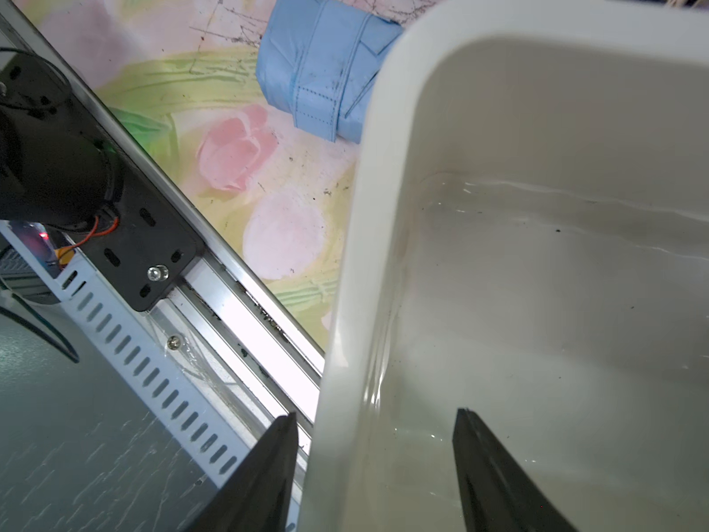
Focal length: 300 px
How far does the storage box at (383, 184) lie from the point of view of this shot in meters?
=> The camera is 0.077 m from the storage box at (383, 184).
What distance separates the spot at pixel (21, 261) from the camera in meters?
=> Maybe 0.252 m.
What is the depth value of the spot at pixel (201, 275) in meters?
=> The spot at pixel (201, 275) sits about 0.241 m away.
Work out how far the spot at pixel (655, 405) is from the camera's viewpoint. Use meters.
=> Somewhere near 0.198 m.
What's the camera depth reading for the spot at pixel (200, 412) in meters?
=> The depth is 0.243 m.
